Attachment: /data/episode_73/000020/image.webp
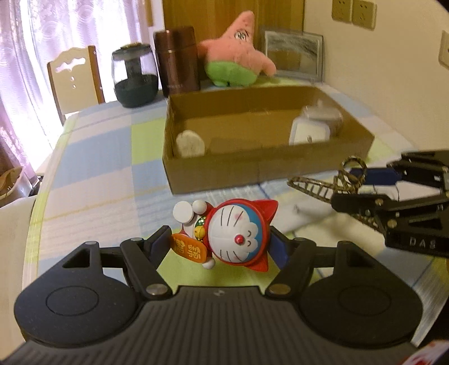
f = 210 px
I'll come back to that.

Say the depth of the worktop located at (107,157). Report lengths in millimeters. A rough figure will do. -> 353 mm
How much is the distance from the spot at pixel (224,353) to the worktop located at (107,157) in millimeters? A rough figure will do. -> 389 mm
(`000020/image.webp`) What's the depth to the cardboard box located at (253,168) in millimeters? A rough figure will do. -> 275 mm
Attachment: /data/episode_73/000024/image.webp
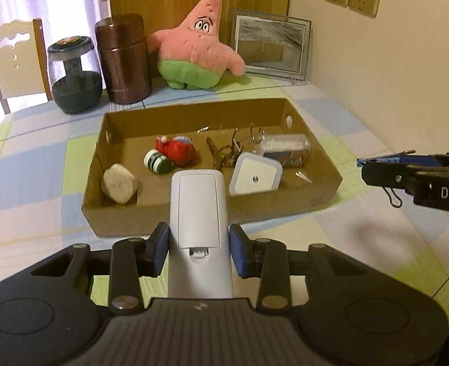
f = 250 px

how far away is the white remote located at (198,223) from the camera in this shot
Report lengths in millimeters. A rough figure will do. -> 150 mm
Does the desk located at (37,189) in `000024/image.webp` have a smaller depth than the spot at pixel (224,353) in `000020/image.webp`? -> Nope
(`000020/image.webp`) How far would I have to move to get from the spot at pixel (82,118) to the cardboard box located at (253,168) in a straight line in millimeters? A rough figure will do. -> 499 mm
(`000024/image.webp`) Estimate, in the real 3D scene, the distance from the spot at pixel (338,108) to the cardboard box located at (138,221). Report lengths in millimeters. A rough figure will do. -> 531 mm
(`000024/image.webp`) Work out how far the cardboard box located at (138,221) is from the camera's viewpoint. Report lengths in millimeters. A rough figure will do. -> 289 mm
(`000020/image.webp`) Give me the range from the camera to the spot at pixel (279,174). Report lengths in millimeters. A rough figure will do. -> 290 mm
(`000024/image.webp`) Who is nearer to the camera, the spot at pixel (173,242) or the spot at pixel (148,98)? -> The spot at pixel (173,242)
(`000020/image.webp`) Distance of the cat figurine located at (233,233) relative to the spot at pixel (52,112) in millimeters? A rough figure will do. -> 1551 mm
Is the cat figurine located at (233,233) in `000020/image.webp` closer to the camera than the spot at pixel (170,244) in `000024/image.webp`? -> Yep
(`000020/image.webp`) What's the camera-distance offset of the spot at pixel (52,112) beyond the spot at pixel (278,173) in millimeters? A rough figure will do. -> 757 mm
